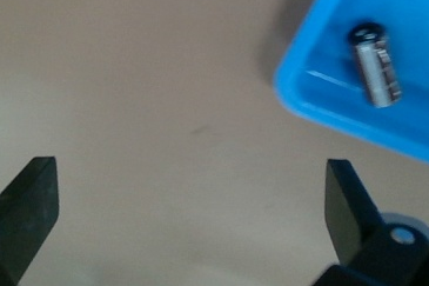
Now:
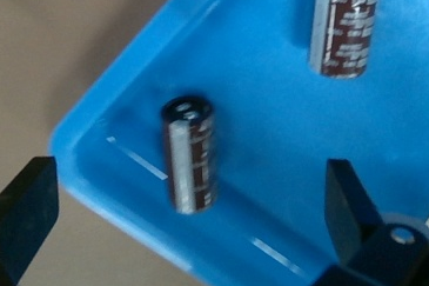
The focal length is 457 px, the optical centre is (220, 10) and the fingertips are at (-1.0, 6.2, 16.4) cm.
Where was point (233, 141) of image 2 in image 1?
[403, 47]
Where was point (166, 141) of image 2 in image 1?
[356, 59]
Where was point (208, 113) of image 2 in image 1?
[382, 31]
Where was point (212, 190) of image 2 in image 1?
[397, 86]
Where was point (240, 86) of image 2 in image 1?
[399, 5]
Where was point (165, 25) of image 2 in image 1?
out of view
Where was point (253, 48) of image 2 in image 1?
out of view
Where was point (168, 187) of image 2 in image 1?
[364, 93]
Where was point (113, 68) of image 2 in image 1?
[310, 19]
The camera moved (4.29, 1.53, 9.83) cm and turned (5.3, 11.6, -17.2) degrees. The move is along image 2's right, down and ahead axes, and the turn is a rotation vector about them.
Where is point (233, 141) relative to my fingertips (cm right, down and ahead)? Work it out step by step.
Same point in image 1: (403, 47)
Lens distortion: small
With the camera's turn undone = (403, 47) rotated by (-5.3, -11.6, 17.2) degrees = (282, 124)
Shift in x = 282 − 233 = 49 px
Pixels from centre = 282 − 220 = 62 px
Depth = (focal length × move right − pixels from centre × move ahead) ÷ shift = (457 × 4.29 − 62 × 9.83) ÷ 49 = (1960.53 − 609.46) ÷ 49 = 1351.07 ÷ 49 = 27.6 cm
Right of the camera = (x − centre x) × depth ÷ focal length = (233 − 220) × 27.6 ÷ 457 = 0.8 cm
Down from the camera = (y − centre y) × depth ÷ focal length = (141 − 10) × 27.6 ÷ 457 = 7.9 cm
From the fingertips = (right, down, depth) − fingertips = (0.8, 7.9, 27.6) − (-1.0, 6.2, 16.4) = (1.8, 1.7, 11.2) cm
If I closed now, would that point be between the fingertips? no
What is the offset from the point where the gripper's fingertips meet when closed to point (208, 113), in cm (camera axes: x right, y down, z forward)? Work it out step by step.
Same point in image 1: (382, 31)
Lens distortion: small
With the camera's turn undone = (382, 31) rotated by (-5.3, -11.6, 17.2) degrees = (267, 103)
Shift in x = 267 − 208 = 59 px
Pixels from centre = 267 − 220 = 47 px
Depth = (focal length × move right − pixels from centre × move ahead) ÷ shift = (457 × 4.29 − 47 × 9.83) ÷ 59 = (1960.53 − 462.01) ÷ 59 = 1498.52 ÷ 59 = 25.4 cm
Right of the camera = (x − centre x) × depth ÷ focal length = (208 − 220) × 25.4 ÷ 457 = -0.7 cm
Down from the camera = (y − centre y) × depth ÷ focal length = (113 − 10) × 25.4 ÷ 457 = 5.7 cm
From the fingertips = (right, down, depth) − fingertips = (-0.7, 5.7, 25.4) − (-1.0, 6.2, 16.4) = (0.3, -0.5, 9.0) cm
If I closed now, would that point be between the fingertips? no
